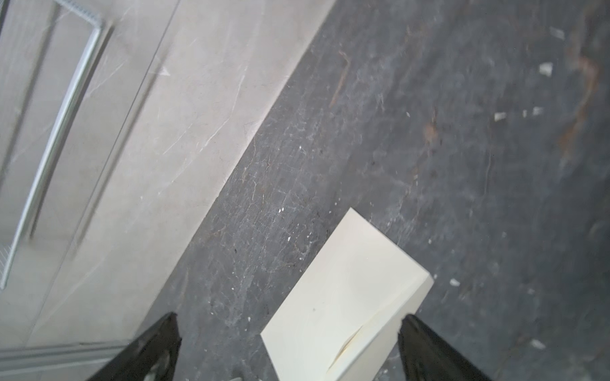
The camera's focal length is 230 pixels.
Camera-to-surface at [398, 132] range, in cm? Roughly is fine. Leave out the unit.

29

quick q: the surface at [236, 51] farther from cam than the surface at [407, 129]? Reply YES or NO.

YES

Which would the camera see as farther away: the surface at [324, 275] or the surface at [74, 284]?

surface at [74, 284]

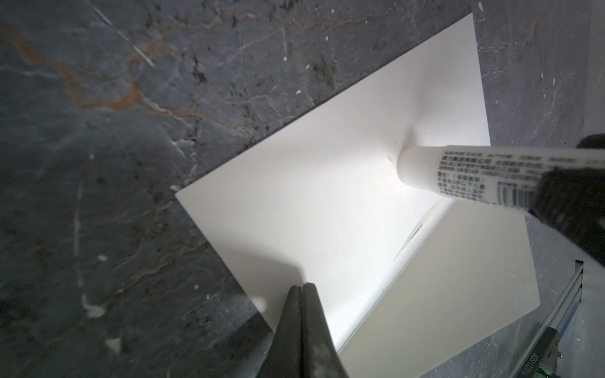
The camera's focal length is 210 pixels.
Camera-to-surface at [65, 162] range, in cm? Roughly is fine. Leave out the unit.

6

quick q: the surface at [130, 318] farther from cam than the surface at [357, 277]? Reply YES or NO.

NO

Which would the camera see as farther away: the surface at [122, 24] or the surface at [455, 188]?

surface at [455, 188]

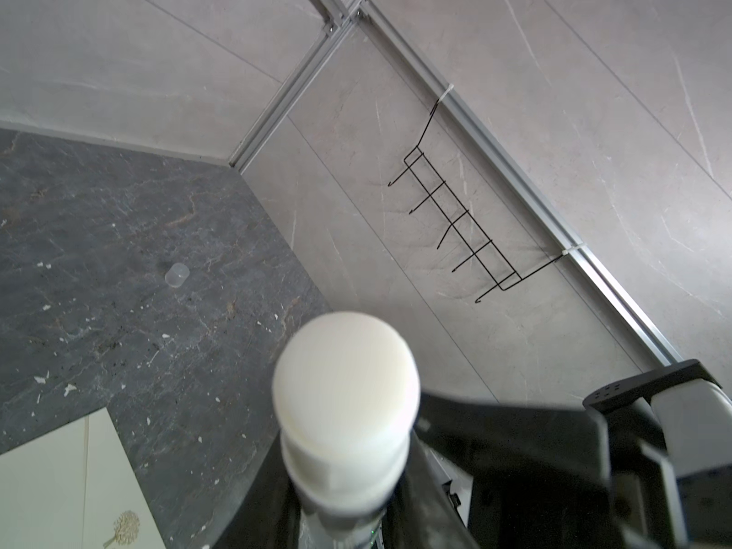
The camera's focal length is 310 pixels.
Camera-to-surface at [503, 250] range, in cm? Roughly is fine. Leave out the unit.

65

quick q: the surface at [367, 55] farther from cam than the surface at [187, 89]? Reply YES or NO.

YES

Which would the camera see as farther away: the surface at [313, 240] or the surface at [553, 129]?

surface at [313, 240]

